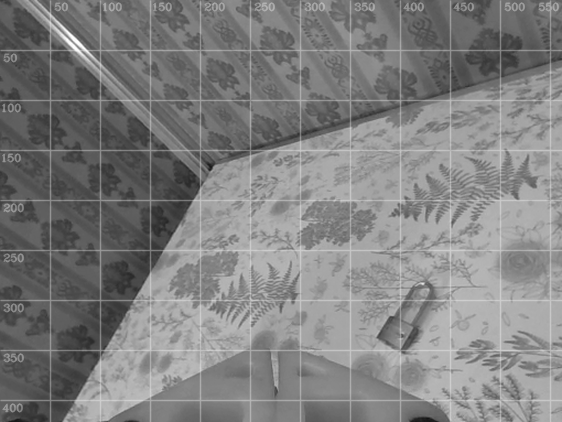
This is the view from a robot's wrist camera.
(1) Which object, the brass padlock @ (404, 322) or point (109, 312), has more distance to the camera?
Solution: point (109, 312)
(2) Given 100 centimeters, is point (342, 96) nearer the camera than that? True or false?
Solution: True
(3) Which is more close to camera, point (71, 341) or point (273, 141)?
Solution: point (71, 341)
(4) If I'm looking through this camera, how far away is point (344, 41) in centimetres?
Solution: 63.5
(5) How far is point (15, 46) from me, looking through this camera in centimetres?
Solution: 74.3
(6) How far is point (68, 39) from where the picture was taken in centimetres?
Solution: 79.5
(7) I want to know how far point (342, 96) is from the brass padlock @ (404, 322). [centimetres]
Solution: 43.1
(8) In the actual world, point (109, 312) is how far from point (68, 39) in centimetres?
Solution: 52.7
